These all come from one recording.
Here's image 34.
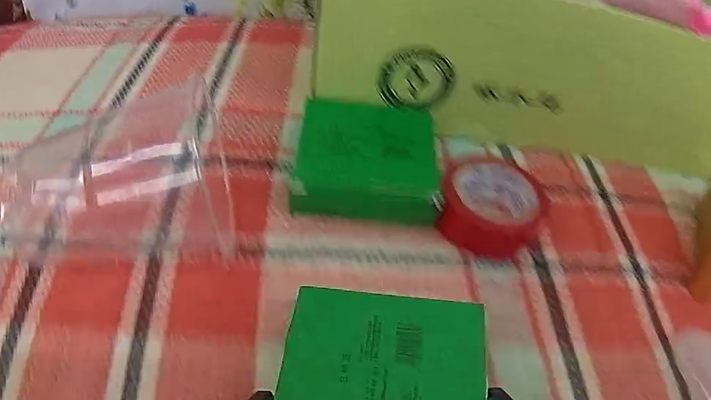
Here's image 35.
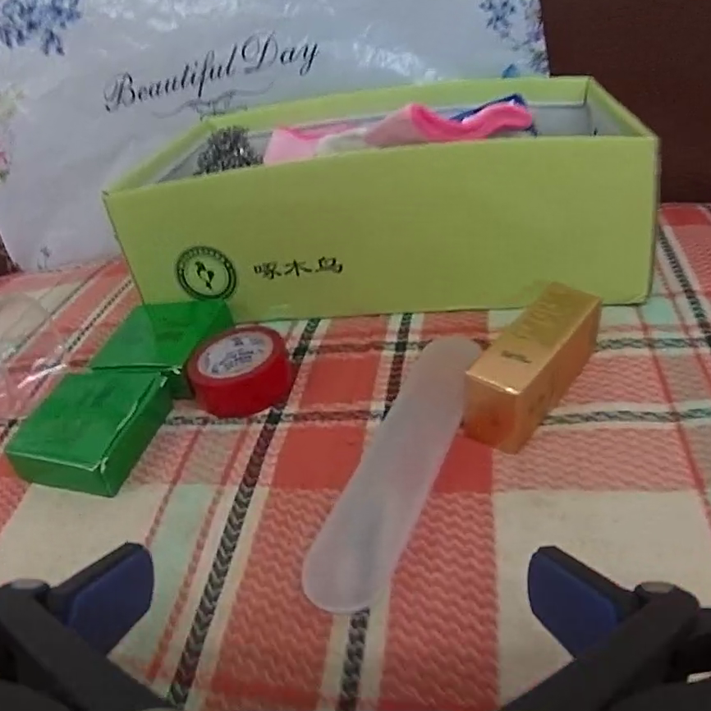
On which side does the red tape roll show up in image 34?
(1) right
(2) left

1

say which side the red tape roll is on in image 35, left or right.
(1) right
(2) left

2

